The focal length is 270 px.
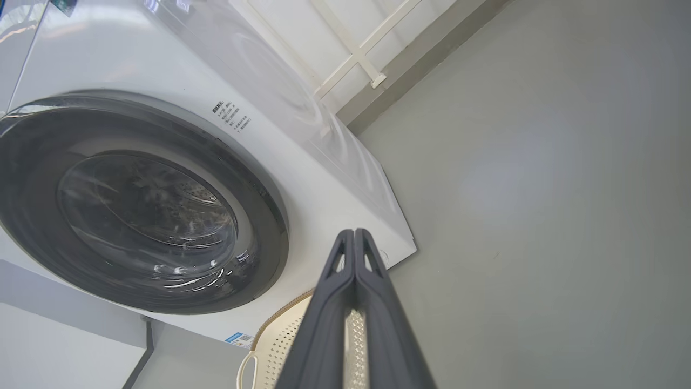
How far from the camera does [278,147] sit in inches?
15.17

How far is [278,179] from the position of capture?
41.6cm

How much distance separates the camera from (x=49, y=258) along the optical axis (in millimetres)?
444

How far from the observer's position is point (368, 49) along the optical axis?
1.023m

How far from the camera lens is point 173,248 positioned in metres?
0.543

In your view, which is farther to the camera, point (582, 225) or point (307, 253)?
point (307, 253)

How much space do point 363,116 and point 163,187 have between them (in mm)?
796

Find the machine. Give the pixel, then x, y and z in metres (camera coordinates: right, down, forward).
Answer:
[324,189], at (-0.032, -0.006, 0.436)

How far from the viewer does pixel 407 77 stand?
102.4 centimetres

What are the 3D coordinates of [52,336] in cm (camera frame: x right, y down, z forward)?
(-142.0, 69.7, 119.9)

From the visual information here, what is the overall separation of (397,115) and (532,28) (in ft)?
1.557

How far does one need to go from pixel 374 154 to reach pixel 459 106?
31.6cm

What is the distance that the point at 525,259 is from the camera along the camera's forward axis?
0.422 m

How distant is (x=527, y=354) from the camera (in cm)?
35.1

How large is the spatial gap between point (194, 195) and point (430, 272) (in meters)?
0.468

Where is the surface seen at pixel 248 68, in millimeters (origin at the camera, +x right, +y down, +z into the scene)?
(-148, -193, 407)

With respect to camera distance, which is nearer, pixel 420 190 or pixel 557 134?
pixel 557 134

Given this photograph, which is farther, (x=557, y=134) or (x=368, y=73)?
(x=368, y=73)
